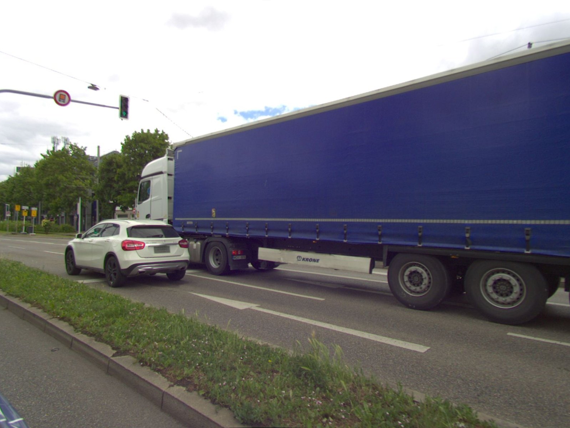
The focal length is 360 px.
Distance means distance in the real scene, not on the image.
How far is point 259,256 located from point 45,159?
65528mm

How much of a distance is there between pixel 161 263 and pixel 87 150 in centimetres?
5823

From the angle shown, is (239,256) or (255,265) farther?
(239,256)

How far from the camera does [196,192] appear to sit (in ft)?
34.9

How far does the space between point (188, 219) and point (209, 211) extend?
1.84 metres

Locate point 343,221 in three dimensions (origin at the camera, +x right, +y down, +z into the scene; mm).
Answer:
(1182, 143, 7221)

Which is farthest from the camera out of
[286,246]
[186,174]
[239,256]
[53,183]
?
[53,183]

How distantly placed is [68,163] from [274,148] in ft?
186

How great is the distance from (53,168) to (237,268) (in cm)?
5515

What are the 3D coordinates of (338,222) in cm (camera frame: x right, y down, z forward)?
(108, 17, 732)

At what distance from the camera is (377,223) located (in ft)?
22.2

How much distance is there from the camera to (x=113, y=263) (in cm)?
764

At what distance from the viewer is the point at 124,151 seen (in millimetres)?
35512

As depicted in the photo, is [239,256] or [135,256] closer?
[135,256]

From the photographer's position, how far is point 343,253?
7.51m

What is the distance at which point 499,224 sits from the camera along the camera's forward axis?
5472 millimetres

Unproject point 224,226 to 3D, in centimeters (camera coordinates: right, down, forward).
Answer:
(-166, 34, 968)

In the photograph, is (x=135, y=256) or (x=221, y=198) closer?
(x=135, y=256)

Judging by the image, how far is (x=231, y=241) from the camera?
12.0m

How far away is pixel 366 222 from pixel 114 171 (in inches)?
1540

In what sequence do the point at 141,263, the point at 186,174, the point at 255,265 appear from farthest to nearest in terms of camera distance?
the point at 186,174 → the point at 255,265 → the point at 141,263

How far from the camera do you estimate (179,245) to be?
7.22m

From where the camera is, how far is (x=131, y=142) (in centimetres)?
3864
